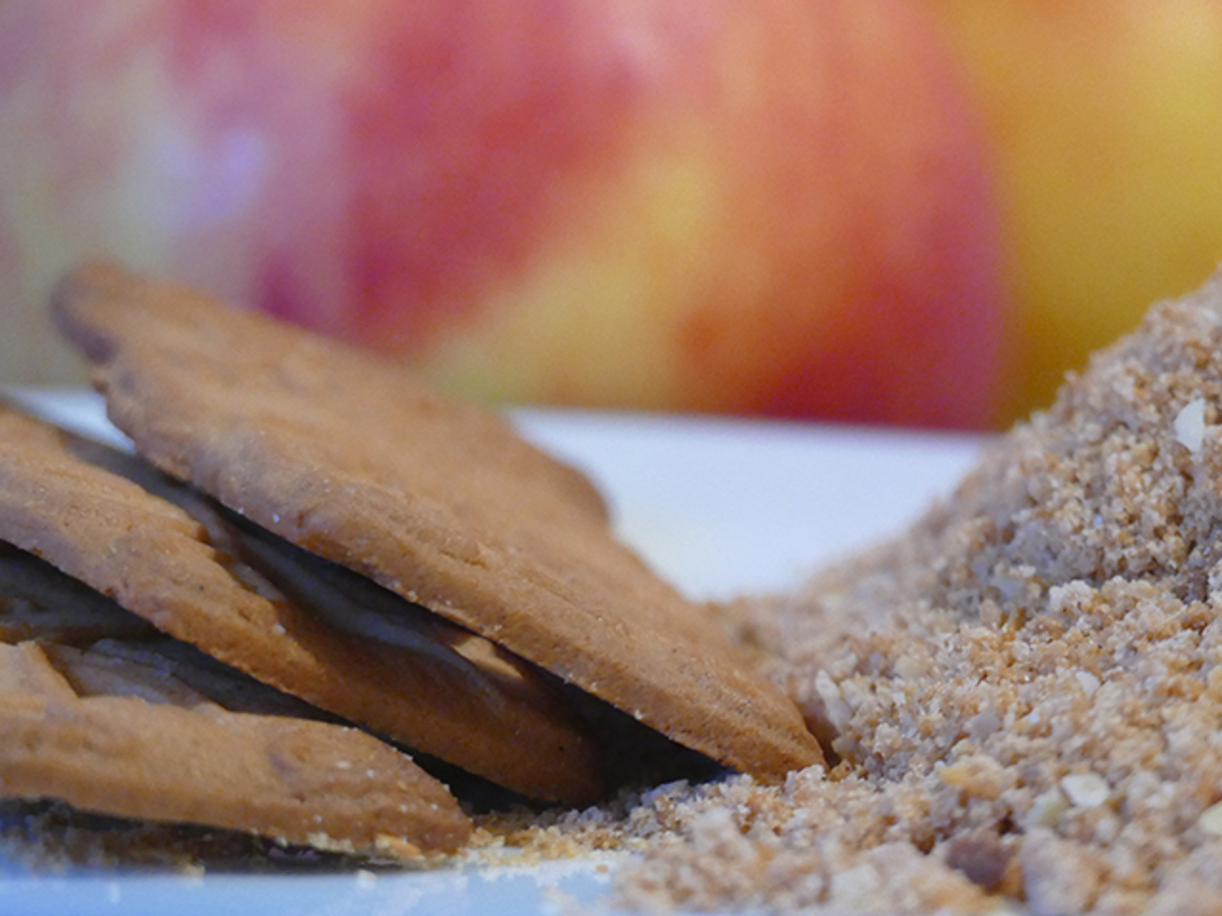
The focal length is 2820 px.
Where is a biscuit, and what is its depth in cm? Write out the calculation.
Position in the image: (419, 509)
Endpoints: (60, 285), (819, 756)
Apparent size = sqrt((819 - 60)**2 + (756 - 285)**2) = 893 px
Actual size ~ 4.8 cm
Distance = focal length * actual size / apparent size = 2820 * 4.8 / 893 = 15.2 cm
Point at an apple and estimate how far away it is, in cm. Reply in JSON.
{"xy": [479, 102], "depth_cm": 20.1}
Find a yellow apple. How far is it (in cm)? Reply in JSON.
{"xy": [1184, 54], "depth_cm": 24.0}
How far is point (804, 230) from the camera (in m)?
0.21
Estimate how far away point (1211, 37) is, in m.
0.24
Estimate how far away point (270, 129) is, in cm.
20.0
